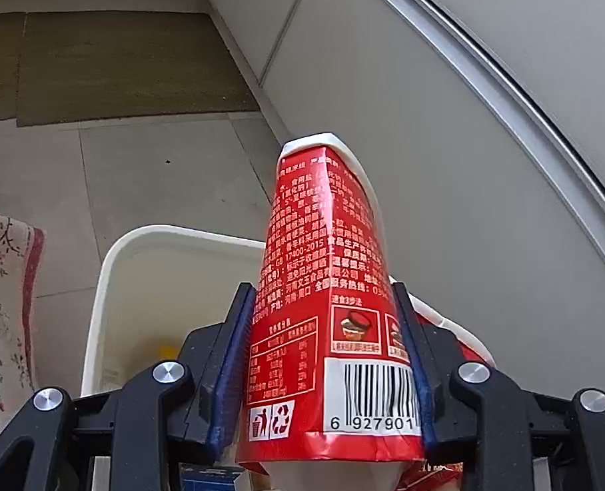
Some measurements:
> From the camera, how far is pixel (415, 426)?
Roughly 2.9 inches from the viewpoint.
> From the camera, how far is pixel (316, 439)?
Roughly 2.8 inches from the viewpoint.
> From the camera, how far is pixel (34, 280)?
Roughly 12.1 inches from the viewpoint.
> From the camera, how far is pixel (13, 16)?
Roughly 25.6 inches from the viewpoint.
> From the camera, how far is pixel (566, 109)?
Roughly 11.6 inches from the viewpoint.
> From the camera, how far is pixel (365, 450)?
Roughly 2.7 inches from the viewpoint.
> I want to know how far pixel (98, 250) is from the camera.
Estimated at 20.2 inches.
